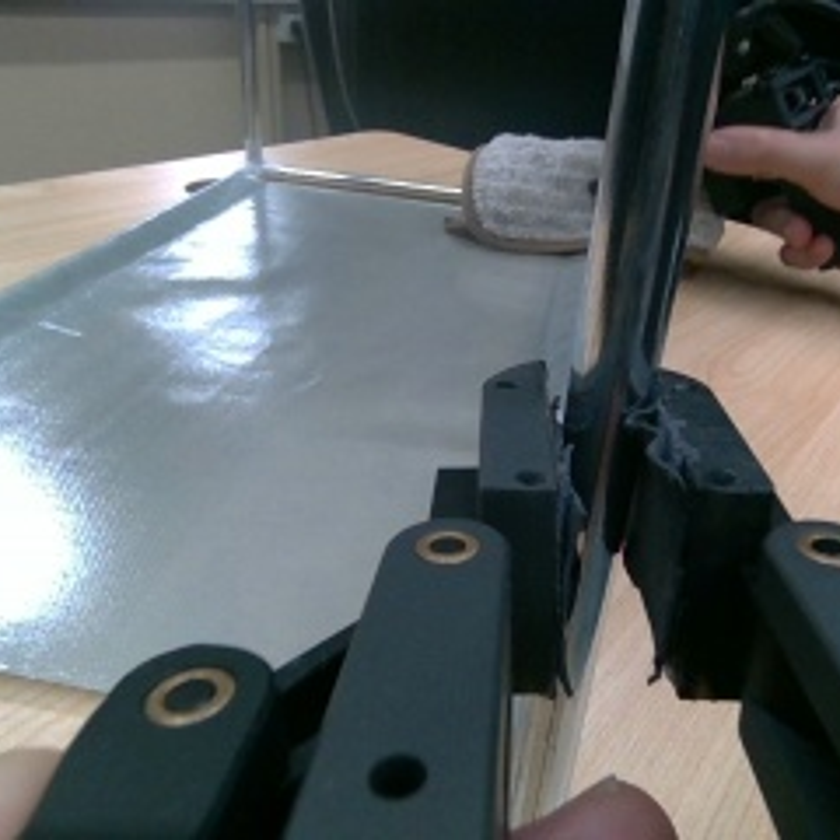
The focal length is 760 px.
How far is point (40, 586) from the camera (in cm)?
20.9
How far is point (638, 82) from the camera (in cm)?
7.8
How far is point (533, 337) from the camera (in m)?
0.374
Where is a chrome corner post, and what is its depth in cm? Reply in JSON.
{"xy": [680, 57], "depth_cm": 7.6}
